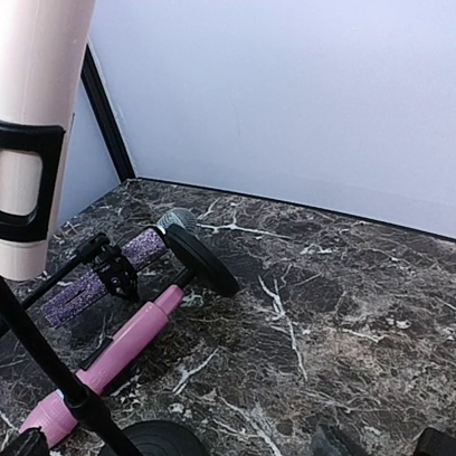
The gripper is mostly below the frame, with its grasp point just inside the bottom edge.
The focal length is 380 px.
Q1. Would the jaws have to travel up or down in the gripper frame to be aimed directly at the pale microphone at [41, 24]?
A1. up

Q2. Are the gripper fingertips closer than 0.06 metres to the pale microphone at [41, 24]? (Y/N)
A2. N

